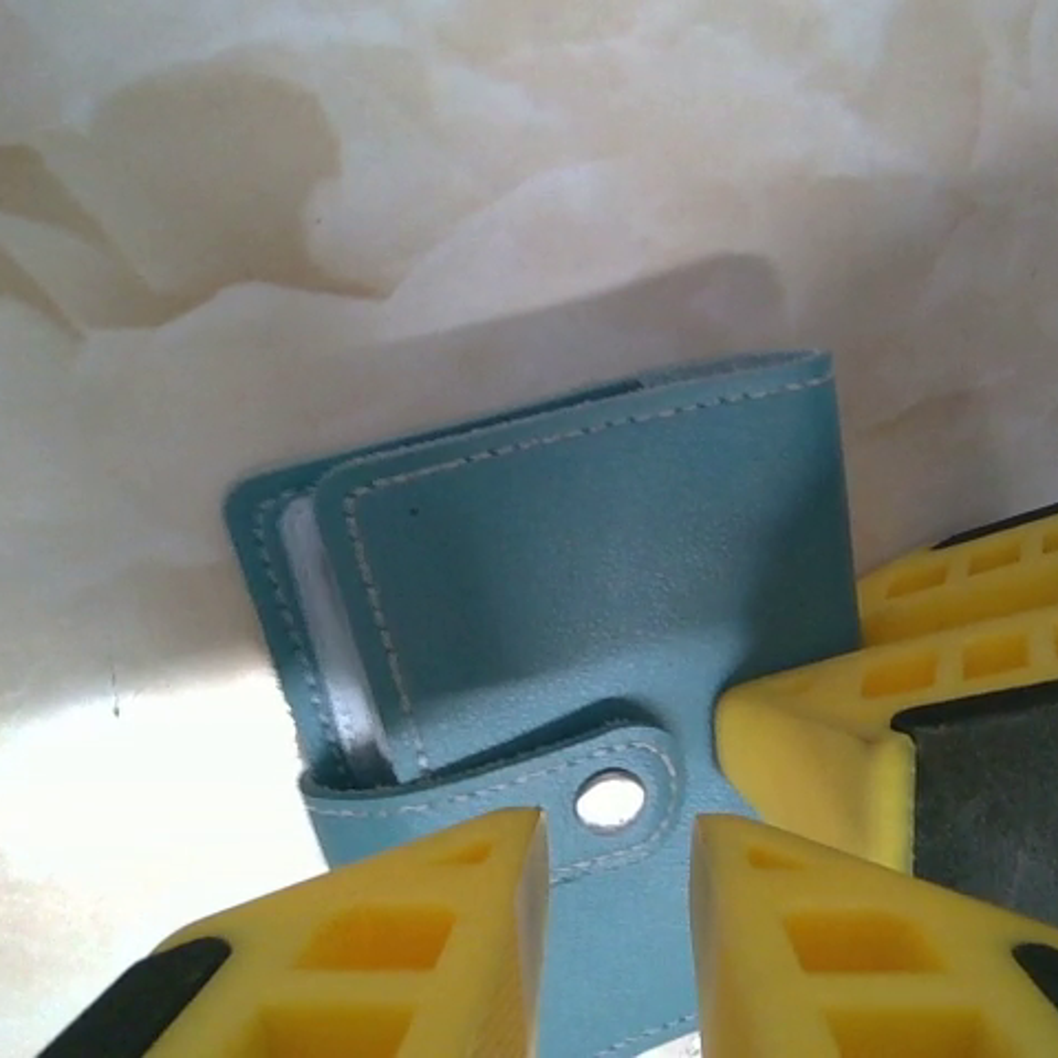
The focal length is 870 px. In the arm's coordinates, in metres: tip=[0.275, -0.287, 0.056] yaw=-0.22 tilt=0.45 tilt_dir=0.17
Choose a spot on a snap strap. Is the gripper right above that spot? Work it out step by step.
Snap strap: at (477, 781)
Where the gripper would land: (548, 752)
Error right in the picture ≈ -0.010 m
Error up in the picture ≈ -0.002 m
Picture right, in the arm's axes = (cos(yaw), sin(yaw)) = (cos(-0.22), sin(-0.22)) = (0.976, -0.218)
Picture up, in the arm's axes = (-sin(yaw), cos(yaw)) = (0.218, 0.976)
Move = error right × picture right + error up × picture up = -0.010 × (0.976, -0.218) + (-0.002) × (0.218, 0.976) = (-0.010, 0.000) m
New position = tip + move = (0.275, -0.287) + (-0.010, 0.000) = (0.265, -0.287) m
Distance to move = √((-0.010)² + 0.000²) = 0.010 m
Lined up (within 0.02 m)? 0.010 < 0.02, so yes
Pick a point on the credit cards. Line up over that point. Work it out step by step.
Credit cards: at (331, 629)
Where the gripper would land: (548, 752)
Error right in the picture ≈ -0.025 m
Error up in the picture ≈ 0.018 m
Picture right, in the arm's axes = (cos(yaw), sin(yaw)) = (cos(-0.22), sin(-0.22)) = (0.976, -0.218)
Picture up, in the arm's axes = (-sin(yaw), cos(yaw)) = (0.218, 0.976)
Move = error right × picture right + error up × picture up = -0.025 × (0.976, -0.218) + 0.018 × (0.218, 0.976) = (-0.020, 0.023) m
New position = tip + move = (0.275, -0.287) + (-0.020, 0.023) = (0.255, -0.264) m
Distance to move = √((-0.020)² + 0.023²) = 0.030 m
Lined up before the move (within 0.02 m)? 0.030 ≥ 0.02, so no
